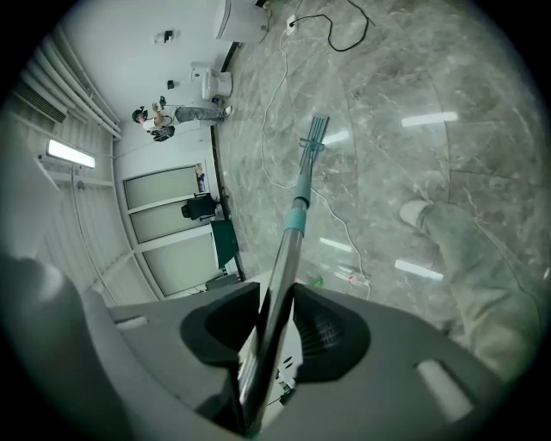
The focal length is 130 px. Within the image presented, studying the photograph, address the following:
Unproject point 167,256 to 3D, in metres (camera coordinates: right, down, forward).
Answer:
(-2.883, 0.968, 2.769)

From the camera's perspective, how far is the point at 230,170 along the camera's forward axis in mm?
2234

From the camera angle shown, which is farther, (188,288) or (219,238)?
(188,288)

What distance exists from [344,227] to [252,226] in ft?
4.81

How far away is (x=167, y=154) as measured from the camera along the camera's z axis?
2382 millimetres

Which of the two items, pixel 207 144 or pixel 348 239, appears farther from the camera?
pixel 207 144

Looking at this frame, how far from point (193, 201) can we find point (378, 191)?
3351 mm

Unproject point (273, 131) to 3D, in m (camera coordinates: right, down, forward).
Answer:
(-0.029, -0.744, 0.974)

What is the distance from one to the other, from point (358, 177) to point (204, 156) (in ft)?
11.54

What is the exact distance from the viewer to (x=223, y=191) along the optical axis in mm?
3059

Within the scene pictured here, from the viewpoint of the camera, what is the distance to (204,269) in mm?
3339

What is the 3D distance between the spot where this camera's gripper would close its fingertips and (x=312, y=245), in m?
0.88

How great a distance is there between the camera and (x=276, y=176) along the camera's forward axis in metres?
1.10

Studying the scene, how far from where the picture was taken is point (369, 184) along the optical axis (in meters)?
0.51

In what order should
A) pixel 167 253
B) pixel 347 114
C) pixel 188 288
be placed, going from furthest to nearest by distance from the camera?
pixel 188 288, pixel 167 253, pixel 347 114

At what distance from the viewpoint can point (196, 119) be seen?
1632 millimetres

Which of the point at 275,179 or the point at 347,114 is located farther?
the point at 275,179

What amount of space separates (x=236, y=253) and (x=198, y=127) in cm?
342.7

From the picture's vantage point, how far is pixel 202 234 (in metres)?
3.23

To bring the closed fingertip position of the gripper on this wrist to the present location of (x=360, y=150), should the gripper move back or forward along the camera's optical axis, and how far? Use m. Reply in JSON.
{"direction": "forward", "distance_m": 0.389}

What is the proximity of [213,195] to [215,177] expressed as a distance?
45.3 cm

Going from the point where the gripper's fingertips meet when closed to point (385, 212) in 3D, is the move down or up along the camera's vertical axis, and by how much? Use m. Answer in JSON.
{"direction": "up", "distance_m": 0.085}

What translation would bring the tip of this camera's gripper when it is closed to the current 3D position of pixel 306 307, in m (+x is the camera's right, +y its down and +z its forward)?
(0.027, 0.008, -0.027)

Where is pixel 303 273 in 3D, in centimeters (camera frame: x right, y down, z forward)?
(24.1, 48.9, 111.7)

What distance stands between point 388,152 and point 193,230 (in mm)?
3821

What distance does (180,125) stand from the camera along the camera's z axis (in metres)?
2.23

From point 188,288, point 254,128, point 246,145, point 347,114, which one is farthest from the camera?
point 188,288
